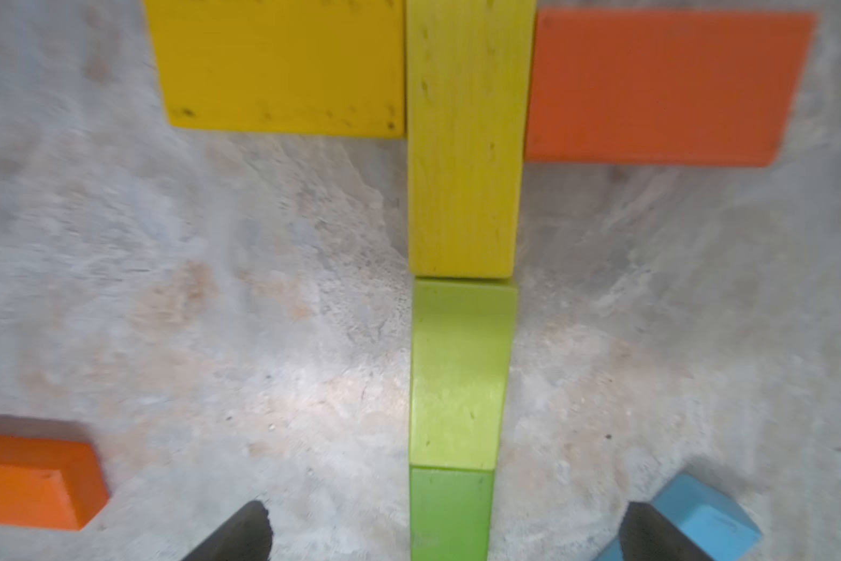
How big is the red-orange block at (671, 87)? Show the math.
True size ≈ 6.1 cm
Edges: (531, 85), (795, 89)
Apparent size = sqrt((795 - 531)^2 + (89 - 85)^2) = 264 px
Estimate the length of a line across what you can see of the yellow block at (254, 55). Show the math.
True size ≈ 5.9 cm
Edges: (155, 53), (403, 60)
Apparent size = sqrt((403 - 155)^2 + (60 - 53)^2) = 248 px
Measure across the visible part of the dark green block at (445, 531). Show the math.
True size ≈ 2.9 cm
Edges: (410, 530), (488, 534)
Apparent size = sqrt((488 - 410)^2 + (534 - 530)^2) = 78 px
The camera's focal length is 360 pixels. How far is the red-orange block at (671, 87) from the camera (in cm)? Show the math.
Distance = focal length * true size / apparent size = 360 * 6.1 / 264 = 8.3 cm
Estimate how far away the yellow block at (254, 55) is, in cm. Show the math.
Distance = focal length * true size / apparent size = 360 * 5.9 / 248 = 8.6 cm
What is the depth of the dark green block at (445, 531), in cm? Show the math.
Distance = focal length * true size / apparent size = 360 * 2.9 / 78 = 13.4 cm
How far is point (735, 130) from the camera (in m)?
0.086
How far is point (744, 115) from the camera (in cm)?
8.5
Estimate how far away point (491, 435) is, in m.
0.118
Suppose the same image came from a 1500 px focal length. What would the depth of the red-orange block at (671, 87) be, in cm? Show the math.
Distance = focal length * true size / apparent size = 1500 * 6.1 / 264 = 34.7 cm
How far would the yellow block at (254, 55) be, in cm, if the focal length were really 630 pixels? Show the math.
Distance = focal length * true size / apparent size = 630 * 5.9 / 248 = 15.0 cm
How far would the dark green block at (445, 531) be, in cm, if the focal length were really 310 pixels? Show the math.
Distance = focal length * true size / apparent size = 310 * 2.9 / 78 = 11.5 cm
